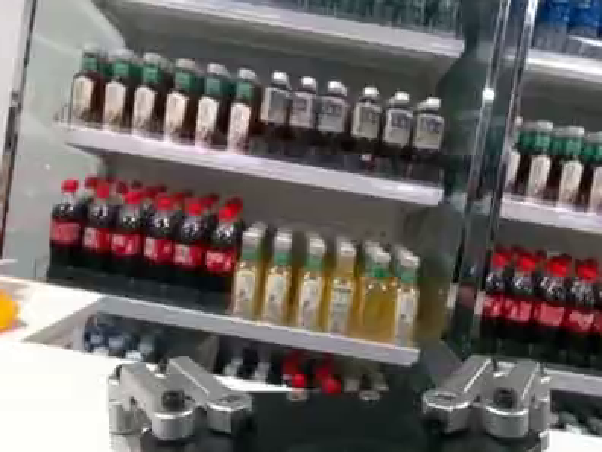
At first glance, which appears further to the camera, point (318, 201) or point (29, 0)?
point (318, 201)

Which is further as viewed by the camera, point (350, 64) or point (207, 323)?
point (350, 64)

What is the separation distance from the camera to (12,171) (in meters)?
1.028

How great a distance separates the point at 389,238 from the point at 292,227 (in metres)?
0.273

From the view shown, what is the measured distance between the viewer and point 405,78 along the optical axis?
1376 mm

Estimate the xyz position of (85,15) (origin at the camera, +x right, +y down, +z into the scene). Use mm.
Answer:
(-539, -525, 1238)

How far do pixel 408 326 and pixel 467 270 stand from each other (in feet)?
0.646

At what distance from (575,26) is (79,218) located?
126.5 cm

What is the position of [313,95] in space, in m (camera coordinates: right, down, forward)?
(0.029, -0.300, 1.151)

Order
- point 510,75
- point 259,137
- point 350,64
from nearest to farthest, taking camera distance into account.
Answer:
point 510,75 → point 259,137 → point 350,64

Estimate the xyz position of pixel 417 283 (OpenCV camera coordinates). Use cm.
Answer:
(26.6, 13.2, 115.5)

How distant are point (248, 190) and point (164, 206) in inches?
12.40

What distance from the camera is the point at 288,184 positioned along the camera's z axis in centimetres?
139.5

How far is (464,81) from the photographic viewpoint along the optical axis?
44.35 inches

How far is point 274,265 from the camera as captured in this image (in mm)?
1126

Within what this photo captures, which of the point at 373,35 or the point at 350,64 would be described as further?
the point at 350,64

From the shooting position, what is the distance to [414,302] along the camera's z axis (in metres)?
1.132

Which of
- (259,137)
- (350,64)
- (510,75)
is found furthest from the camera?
(350,64)

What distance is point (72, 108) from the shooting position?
1.127 metres

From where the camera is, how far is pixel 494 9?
1.056 meters

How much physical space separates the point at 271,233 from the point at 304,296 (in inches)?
7.09

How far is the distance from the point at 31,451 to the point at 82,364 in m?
0.182

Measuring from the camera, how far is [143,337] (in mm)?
1264
